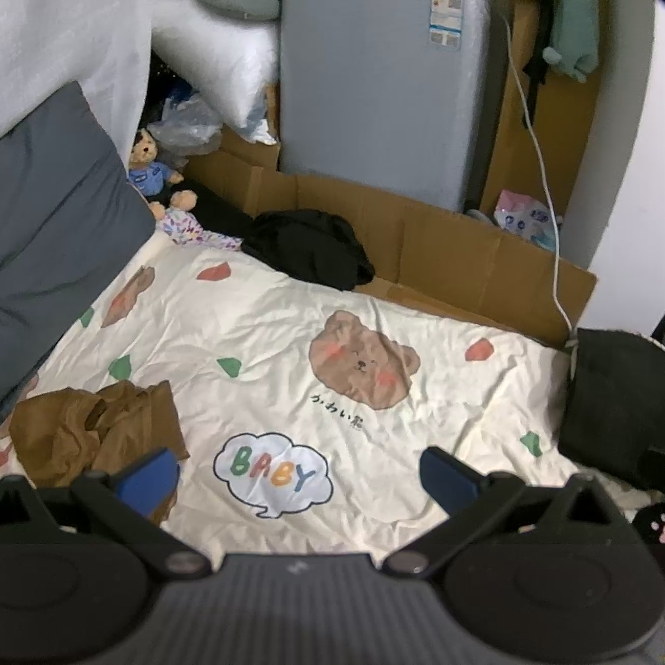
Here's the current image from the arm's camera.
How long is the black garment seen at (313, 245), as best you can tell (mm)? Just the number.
298

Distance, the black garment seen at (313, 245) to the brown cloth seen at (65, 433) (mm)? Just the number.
631

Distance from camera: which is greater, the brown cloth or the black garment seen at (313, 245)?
black garment

